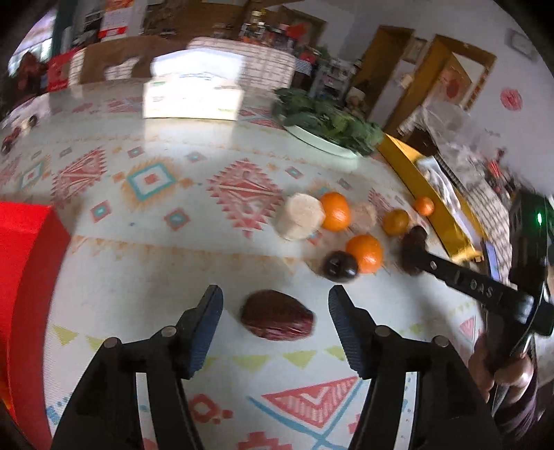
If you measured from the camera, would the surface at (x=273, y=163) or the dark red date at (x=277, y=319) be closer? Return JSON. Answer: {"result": "dark red date at (x=277, y=319)"}
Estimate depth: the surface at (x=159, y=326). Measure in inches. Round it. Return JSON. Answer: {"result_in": 4}
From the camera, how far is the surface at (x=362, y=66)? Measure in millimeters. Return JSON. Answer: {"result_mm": 2568}
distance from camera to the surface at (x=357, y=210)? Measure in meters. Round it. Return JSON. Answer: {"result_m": 0.19}
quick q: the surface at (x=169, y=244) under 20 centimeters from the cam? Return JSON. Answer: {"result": true}
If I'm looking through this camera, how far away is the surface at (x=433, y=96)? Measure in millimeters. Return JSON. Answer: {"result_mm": 1671}
